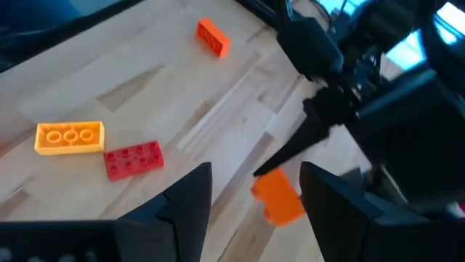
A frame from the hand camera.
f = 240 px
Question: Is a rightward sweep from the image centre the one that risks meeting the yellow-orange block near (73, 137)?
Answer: no

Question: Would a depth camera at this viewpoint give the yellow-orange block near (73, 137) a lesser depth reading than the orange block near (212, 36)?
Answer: yes

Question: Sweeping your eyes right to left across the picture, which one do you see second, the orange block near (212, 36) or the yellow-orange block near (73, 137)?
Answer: the yellow-orange block

